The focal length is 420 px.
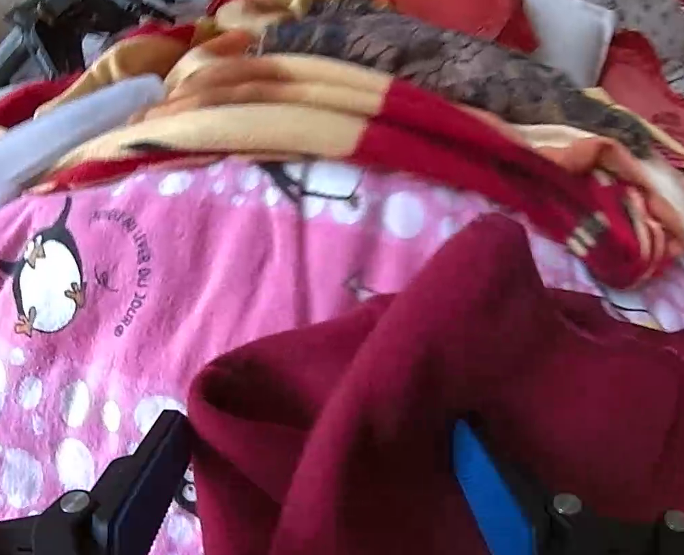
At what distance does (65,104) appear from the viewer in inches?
7.48

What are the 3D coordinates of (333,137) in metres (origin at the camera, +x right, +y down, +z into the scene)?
(-0.003, -0.059, 0.171)

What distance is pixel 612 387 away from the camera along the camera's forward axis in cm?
11.6

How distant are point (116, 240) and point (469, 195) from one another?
0.508ft

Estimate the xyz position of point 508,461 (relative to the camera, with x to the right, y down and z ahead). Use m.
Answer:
(0.039, 0.042, 0.085)

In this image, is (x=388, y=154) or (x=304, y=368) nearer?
(x=304, y=368)

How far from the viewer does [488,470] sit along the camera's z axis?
0.085 meters

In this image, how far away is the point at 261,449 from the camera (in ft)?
0.324

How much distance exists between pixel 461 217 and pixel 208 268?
0.367 feet

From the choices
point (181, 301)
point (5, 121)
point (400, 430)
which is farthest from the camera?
point (5, 121)

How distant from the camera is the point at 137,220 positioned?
5.59 inches

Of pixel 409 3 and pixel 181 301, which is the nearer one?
pixel 181 301

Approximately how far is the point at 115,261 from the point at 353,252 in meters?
0.089

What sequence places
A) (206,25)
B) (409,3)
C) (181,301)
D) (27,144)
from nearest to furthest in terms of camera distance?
(181,301) < (27,144) < (206,25) < (409,3)

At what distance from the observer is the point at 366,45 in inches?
9.01

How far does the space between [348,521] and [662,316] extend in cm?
22.9

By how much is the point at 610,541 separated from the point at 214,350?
12.5cm

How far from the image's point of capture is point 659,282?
0.218 meters

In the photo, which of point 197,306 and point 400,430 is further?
point 197,306

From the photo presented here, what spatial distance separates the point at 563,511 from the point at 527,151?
17.6 cm

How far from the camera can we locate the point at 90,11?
29.7 centimetres

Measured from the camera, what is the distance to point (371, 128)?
17.7 centimetres

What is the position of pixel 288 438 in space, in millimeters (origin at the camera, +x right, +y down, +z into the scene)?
(-14, 42, 102)
